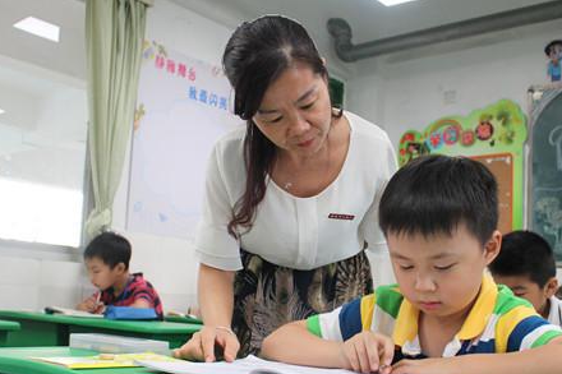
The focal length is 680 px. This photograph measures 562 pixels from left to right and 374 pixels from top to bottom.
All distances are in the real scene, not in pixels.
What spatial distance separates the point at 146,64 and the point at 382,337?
12.3ft

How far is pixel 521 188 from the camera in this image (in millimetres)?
4849

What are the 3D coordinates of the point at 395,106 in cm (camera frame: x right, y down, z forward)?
(96, -67, 571)

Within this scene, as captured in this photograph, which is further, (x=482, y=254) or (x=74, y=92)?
(x=74, y=92)

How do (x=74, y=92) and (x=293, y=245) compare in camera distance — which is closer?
(x=293, y=245)

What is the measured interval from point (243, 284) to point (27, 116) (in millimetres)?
2881

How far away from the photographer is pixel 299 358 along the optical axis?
111 cm

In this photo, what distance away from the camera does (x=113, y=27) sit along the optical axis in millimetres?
4255

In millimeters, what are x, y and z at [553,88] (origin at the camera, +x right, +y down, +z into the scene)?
(1942, -701, 4814)

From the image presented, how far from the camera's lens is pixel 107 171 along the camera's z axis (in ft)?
13.5

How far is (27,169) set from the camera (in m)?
3.98

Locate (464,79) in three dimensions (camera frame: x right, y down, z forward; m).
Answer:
(1.43, -0.84, 5.30)

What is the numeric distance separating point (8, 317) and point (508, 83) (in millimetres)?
3744

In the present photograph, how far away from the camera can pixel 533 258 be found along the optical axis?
2051 mm

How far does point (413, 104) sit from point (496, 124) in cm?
77

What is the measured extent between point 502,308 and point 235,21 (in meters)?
4.38

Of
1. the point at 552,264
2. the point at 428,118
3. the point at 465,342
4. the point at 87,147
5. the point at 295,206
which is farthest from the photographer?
the point at 428,118

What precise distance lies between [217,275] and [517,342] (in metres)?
0.69

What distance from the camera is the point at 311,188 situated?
4.80 feet

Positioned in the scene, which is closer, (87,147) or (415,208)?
(415,208)

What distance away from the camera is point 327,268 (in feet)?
5.01

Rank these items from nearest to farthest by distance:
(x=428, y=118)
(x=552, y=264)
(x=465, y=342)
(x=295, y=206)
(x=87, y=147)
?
(x=465, y=342) < (x=295, y=206) < (x=552, y=264) < (x=87, y=147) < (x=428, y=118)

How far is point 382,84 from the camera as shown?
579cm
